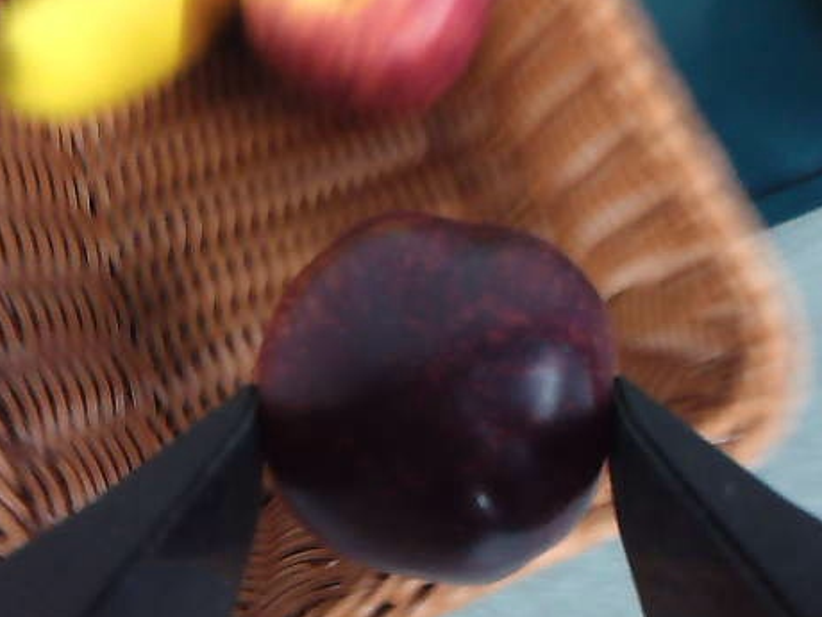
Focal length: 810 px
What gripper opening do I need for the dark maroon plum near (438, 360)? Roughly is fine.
Somewhere near 0.05 meters.

